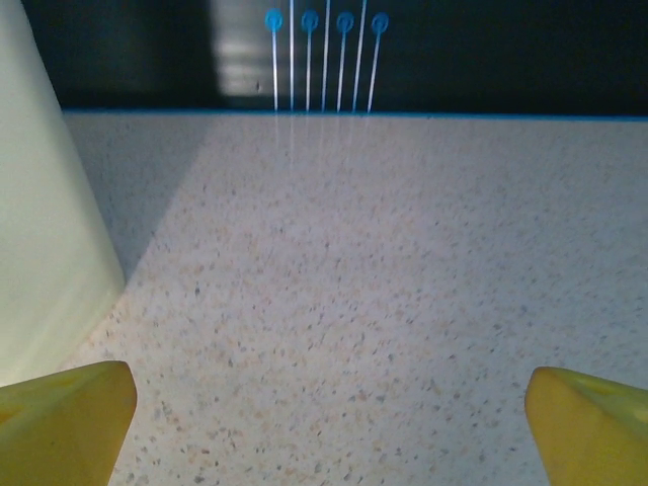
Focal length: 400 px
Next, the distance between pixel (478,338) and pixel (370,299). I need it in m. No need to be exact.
Around 0.07 metres.
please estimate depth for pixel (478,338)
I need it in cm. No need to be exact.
Maybe 24 centimetres.
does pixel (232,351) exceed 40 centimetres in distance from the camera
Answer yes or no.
No.
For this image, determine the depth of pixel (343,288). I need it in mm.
Its depth is about 261 millimetres.
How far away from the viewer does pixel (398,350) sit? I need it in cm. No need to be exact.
23 centimetres from the camera.
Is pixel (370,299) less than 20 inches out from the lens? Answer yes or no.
Yes.
